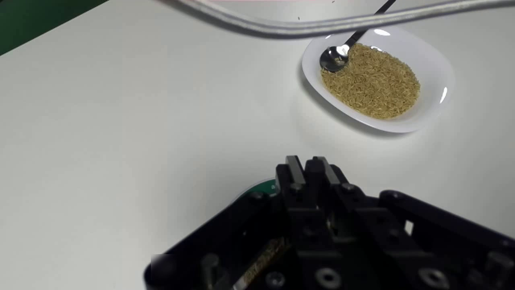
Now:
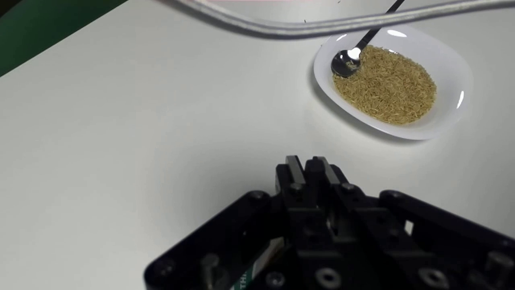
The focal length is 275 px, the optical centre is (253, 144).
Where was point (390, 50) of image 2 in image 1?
[378, 49]
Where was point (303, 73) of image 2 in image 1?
[291, 67]
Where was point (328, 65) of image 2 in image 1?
[317, 60]
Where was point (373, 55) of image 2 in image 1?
[362, 53]
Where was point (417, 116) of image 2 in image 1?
[399, 111]
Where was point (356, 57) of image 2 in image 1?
[345, 53]
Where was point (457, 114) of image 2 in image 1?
[439, 109]
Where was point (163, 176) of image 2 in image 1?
[152, 162]
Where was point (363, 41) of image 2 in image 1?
[352, 39]
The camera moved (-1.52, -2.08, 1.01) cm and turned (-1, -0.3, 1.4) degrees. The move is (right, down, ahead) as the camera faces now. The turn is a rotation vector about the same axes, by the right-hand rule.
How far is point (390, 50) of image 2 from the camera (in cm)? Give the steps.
In image 1: (378, 49)
Lens distortion: small
Corrected for the turn = (378, 49) rotated by (1, 0.3, -1.4) degrees = (378, 40)
Parallax in x = 378 - 390 = -12 px
Pixels from centre = 378 - 253 = 125 px
Depth = (focal length · move right - pixels from centre · move ahead) / parallax = (275 · (-1.52) - 125 · 1.01) / (-12) = (-418 - 126.25) / (-12) = -544.25 / (-12) = 45.4 cm
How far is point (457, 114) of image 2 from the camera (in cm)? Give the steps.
In image 1: (439, 109)
Lens distortion: small
Corrected for the turn = (439, 109) rotated by (1, 0.3, -1.4) degrees = (441, 99)
Parallax in x = 441 - 457 = -16 px
Pixels from centre = 441 - 253 = 188 px
Depth = (focal length · move right - pixels from centre · move ahead) / parallax = (275 · (-1.52) - 188 · 1.01) / (-16) = (-418 - 189.88) / (-16) = -607.88 / (-16) = 38.0 cm
